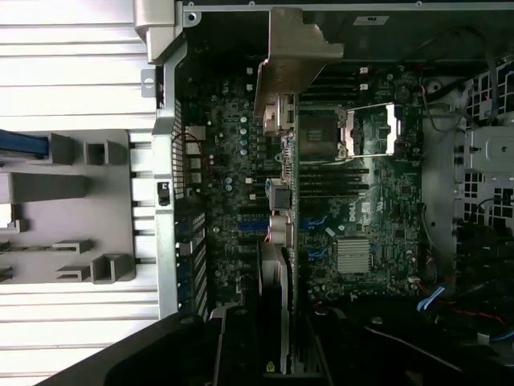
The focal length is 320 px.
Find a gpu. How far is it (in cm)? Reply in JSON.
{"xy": [281, 202], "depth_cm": 14.3}
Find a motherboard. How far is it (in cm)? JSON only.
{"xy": [361, 209], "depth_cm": 41.7}
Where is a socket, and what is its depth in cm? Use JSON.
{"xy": [365, 129], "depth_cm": 41.0}
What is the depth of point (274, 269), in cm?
13.2
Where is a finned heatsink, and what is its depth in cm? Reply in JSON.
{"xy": [352, 254], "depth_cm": 41.5}
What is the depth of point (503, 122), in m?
0.356
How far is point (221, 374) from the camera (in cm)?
7.2
